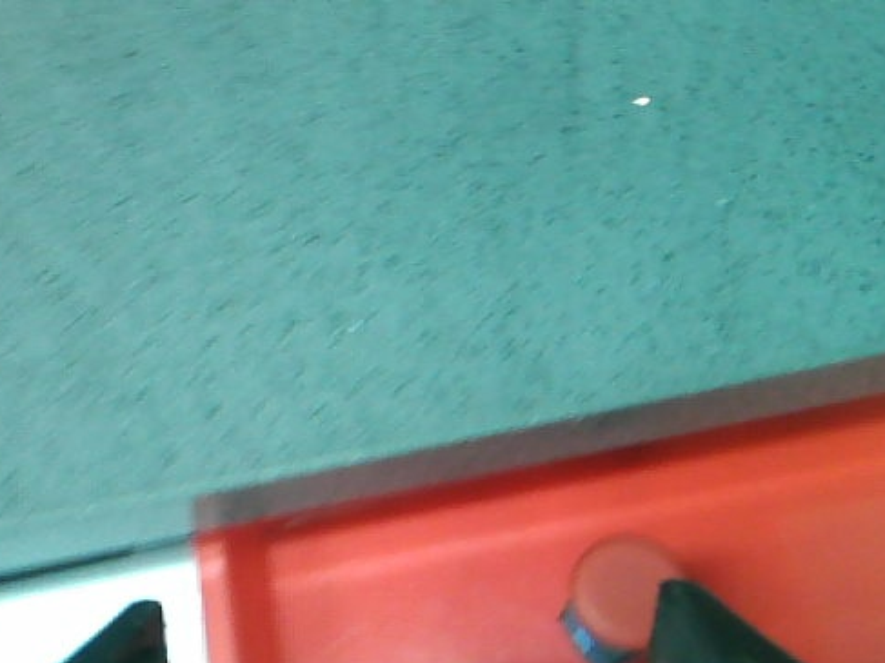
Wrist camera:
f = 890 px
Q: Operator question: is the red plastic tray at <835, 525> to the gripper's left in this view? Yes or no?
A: no
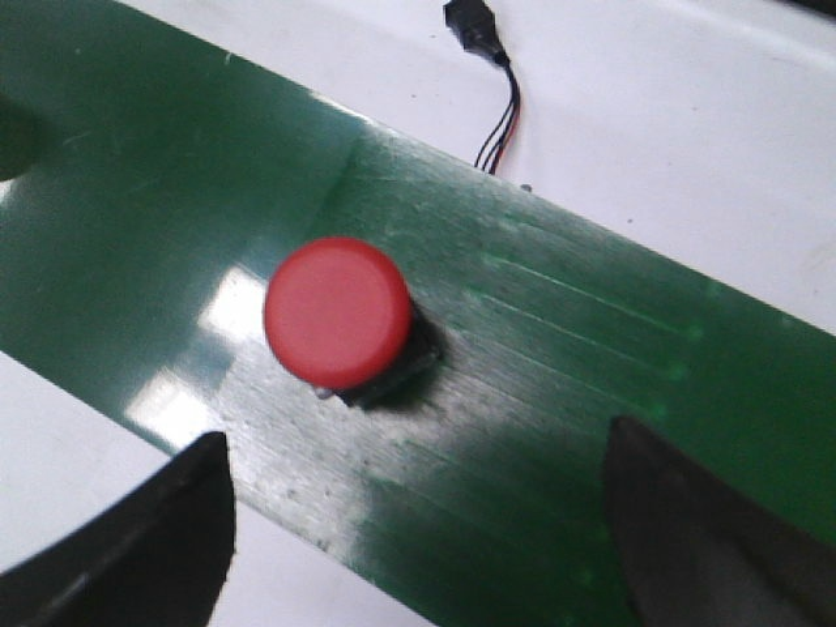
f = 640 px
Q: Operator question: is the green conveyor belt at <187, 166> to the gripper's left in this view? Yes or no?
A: yes
